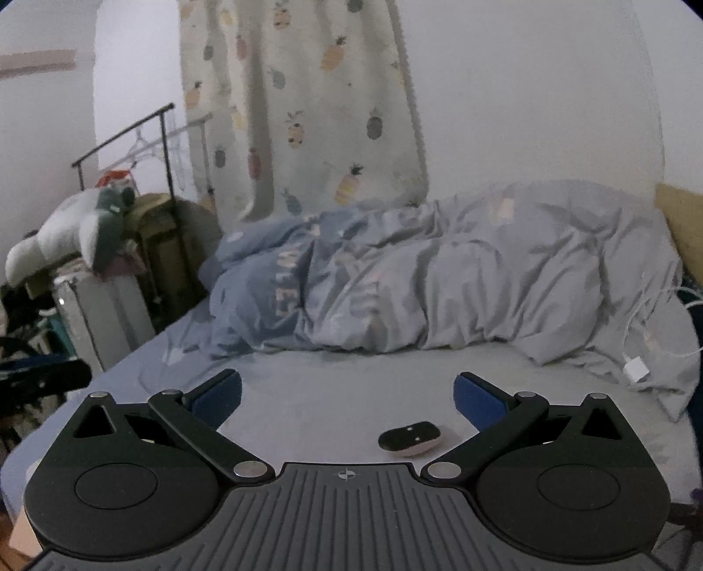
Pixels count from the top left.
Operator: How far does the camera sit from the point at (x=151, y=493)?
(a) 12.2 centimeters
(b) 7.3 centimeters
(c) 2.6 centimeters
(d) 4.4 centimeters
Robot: d
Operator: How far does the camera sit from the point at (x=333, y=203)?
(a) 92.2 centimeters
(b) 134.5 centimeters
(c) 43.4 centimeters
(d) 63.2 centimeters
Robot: b
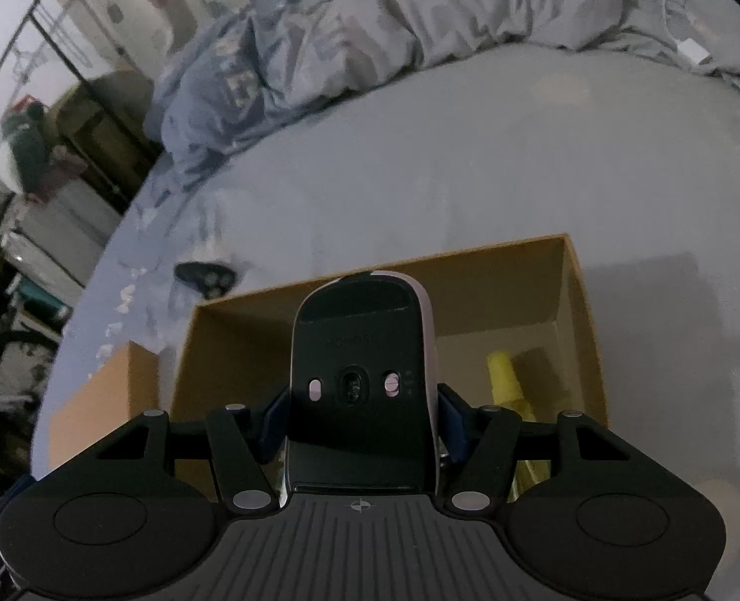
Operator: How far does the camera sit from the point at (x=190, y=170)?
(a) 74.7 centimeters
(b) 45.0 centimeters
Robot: a
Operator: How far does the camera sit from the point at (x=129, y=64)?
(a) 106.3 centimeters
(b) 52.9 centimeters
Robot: a
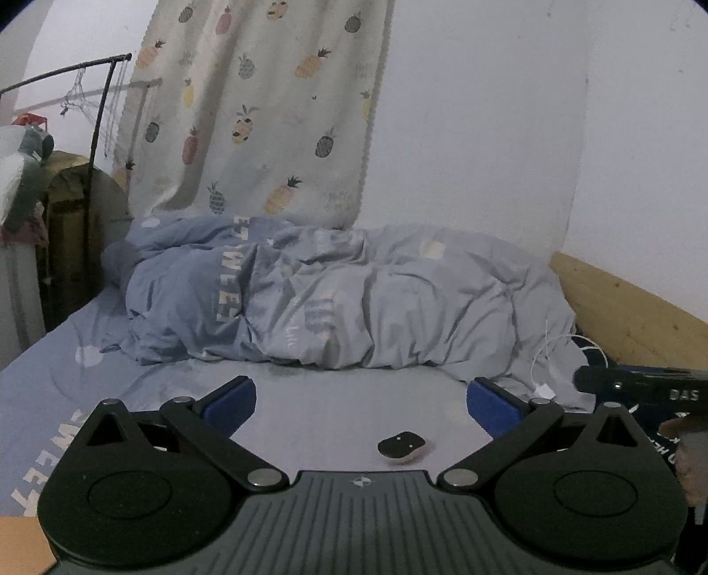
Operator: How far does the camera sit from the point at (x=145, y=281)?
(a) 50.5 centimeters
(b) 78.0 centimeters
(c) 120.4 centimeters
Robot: b
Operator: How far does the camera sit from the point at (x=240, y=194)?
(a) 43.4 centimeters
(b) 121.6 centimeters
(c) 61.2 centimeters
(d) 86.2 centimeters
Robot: b
